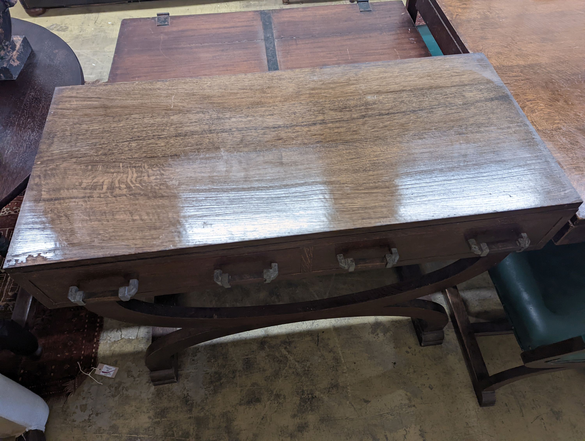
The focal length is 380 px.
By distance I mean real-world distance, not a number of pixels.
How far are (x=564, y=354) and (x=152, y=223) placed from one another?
3.77 ft

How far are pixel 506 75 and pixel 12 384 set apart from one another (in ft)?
6.56

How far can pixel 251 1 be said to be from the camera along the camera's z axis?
3178mm

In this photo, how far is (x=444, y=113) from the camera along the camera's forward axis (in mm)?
1045

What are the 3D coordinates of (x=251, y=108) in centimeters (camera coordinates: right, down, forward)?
(-11, -31, 106)

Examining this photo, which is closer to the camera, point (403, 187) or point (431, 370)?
point (403, 187)

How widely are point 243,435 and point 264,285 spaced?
0.64 meters

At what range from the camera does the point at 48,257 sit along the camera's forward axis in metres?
0.80

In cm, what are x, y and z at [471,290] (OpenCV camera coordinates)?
(85, 33, 181)

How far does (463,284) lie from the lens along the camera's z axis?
72.1 inches

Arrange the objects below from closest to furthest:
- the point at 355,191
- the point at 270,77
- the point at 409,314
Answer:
the point at 355,191
the point at 270,77
the point at 409,314

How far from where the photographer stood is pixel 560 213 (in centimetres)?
92

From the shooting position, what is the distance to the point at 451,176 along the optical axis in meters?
0.93

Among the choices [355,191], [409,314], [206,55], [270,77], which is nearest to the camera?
[355,191]

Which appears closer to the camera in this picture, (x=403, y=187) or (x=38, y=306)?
(x=403, y=187)

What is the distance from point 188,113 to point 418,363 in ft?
4.40

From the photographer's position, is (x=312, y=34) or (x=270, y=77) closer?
(x=270, y=77)

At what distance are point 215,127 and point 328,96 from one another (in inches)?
13.2

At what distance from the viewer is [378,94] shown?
110cm

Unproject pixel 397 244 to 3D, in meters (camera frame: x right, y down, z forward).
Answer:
(0.26, 0.06, 0.95)

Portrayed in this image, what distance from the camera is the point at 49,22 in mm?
2961

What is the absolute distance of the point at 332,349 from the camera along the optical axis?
1651 millimetres

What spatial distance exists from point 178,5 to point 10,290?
99.4 inches
